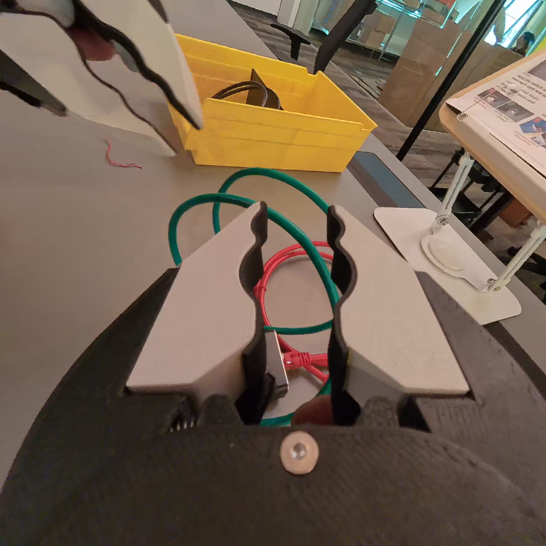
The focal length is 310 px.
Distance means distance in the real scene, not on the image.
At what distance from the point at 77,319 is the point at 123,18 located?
0.214m

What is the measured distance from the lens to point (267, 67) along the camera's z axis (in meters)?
0.533

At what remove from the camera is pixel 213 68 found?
0.506 meters

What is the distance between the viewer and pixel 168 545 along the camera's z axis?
4.6 cm

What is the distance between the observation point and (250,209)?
0.123 metres

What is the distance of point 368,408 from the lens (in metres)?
0.061

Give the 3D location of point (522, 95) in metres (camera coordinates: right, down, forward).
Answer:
(0.334, -0.238, 0.366)

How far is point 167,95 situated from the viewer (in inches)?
7.05

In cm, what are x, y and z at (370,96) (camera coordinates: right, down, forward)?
(116.8, -212.0, 341.9)

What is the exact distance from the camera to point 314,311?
0.335 metres

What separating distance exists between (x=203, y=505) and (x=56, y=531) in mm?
19

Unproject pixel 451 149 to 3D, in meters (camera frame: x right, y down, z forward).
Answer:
(1.925, -1.337, 3.081)

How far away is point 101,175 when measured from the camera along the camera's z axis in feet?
1.212

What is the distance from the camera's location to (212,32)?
0.989 meters

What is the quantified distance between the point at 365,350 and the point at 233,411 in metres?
0.031

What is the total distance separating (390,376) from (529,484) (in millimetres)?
25
